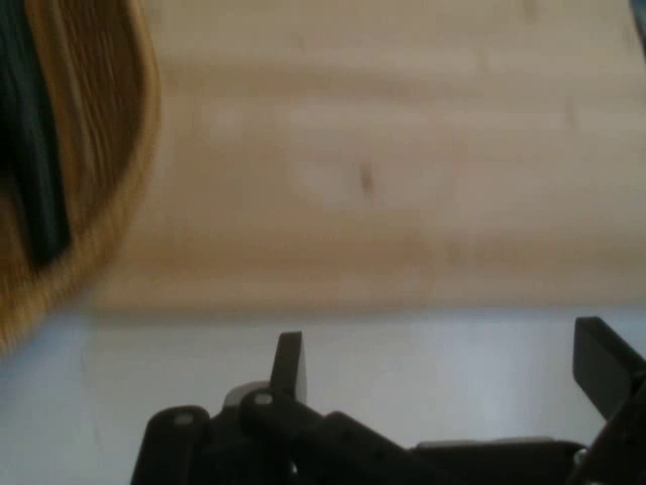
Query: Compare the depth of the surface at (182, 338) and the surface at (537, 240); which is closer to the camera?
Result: The surface at (182, 338)
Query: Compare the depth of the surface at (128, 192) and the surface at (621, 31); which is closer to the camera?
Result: The surface at (128, 192)
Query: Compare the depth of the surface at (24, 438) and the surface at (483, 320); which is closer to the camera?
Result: The surface at (24, 438)
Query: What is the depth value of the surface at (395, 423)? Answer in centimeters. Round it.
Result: 35 cm
